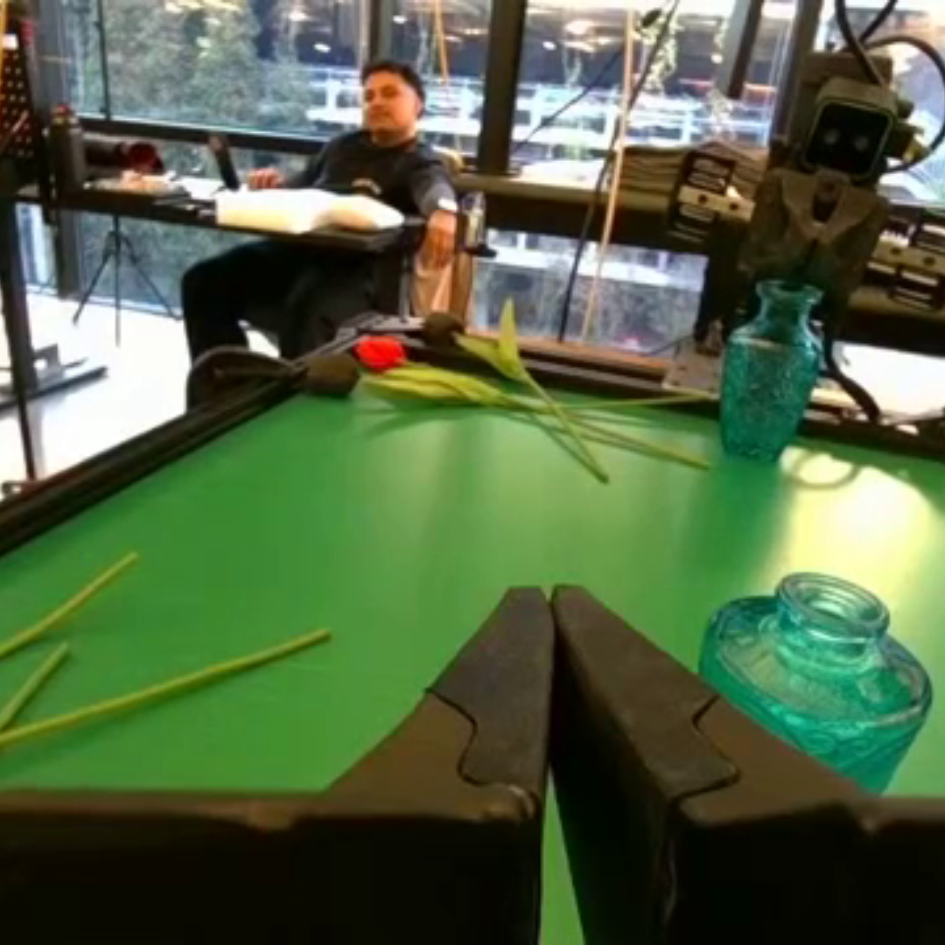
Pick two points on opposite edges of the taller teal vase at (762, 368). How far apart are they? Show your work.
True span ~ 7.0 cm
Endpoints: (722, 362), (815, 378)
Apparent span = sqrt((815 - 722)**2 + (378 - 362)**2) = 94 px
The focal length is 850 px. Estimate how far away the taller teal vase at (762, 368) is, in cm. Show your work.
Distance from the camera = focal length * true span / apparent span = 850 * 7.0 / 94 = 63.3 cm
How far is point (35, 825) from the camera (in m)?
0.034
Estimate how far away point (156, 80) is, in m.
3.496
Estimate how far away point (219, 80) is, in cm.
343.0
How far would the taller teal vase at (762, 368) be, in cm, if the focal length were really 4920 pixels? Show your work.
Distance from the camera = focal length * true span / apparent span = 4920 * 7.0 / 94 = 366.4 cm
